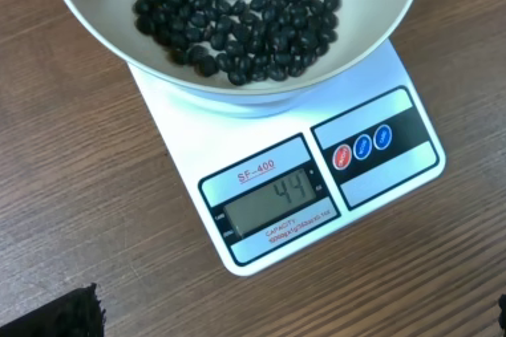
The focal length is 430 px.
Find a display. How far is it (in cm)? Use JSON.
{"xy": [282, 195], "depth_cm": 25.3}
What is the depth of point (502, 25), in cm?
31.4
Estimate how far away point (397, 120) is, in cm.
26.9
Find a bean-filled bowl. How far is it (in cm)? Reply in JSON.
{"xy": [245, 8], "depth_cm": 24.2}
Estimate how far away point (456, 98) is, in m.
0.30
